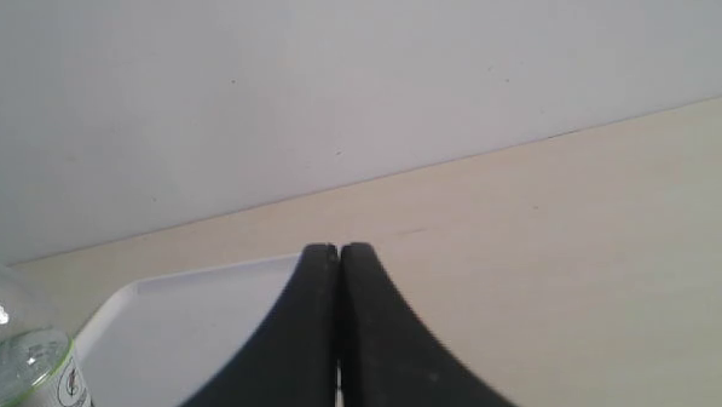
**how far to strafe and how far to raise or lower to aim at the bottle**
Left by 15.1cm; down by 12.8cm

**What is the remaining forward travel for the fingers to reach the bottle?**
Approximately 12.9cm

